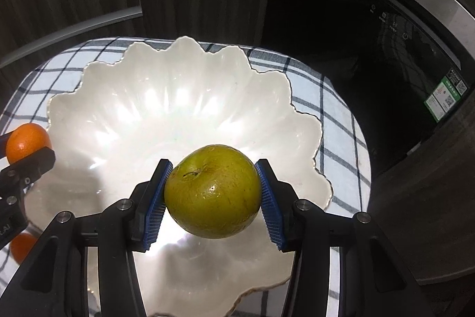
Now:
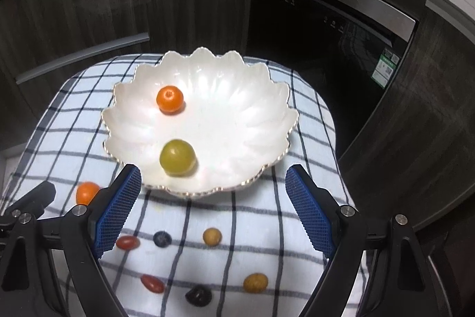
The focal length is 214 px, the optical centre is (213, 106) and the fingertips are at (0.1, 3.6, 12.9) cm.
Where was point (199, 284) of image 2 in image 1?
out of view
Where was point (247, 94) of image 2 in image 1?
[246, 125]
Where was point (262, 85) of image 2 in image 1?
[275, 112]
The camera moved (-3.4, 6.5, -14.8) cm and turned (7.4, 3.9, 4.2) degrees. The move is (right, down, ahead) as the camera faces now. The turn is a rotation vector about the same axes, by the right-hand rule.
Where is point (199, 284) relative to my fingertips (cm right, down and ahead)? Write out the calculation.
In image 1: out of view, so can't triangulate
Estimated depth ≈ 18.1 cm
Right of the camera ≈ -1.6 cm
Down from the camera ≈ 20.4 cm
From the fingertips = (right, down, depth) - fingertips = (-1.6, 20.4, 18.1) - (0.1, 3.6, 12.9) = (-1.7, 16.8, 5.2) cm
Between the fingers? no
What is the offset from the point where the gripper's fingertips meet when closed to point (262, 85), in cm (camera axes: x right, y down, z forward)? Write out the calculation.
In image 1: (275, 112)
Lens distortion: small
Corrected for the turn = (275, 112) rotated by (-7.4, -3.9, -4.2) degrees = (261, 136)
Parallax in y = 136 - 85 = 51 px
Pixels from centre = 136 - 106 = 30 px
Depth = (focal length · move down - pixels from centre · move ahead) / parallax = (214 · 6.5 - 30 · (-14.8)) / 51 = (1391 - (-444)) / 51 = 1835 / 51 = 36.0 cm
Right of the camera ≈ 8.4 cm
Down from the camera ≈ -3.6 cm
From the fingertips = (right, down, depth) - fingertips = (8.4, -3.6, 36.0) - (0.1, 3.6, 12.9) = (8.3, -7.2, 23.1) cm
Between the fingers? no
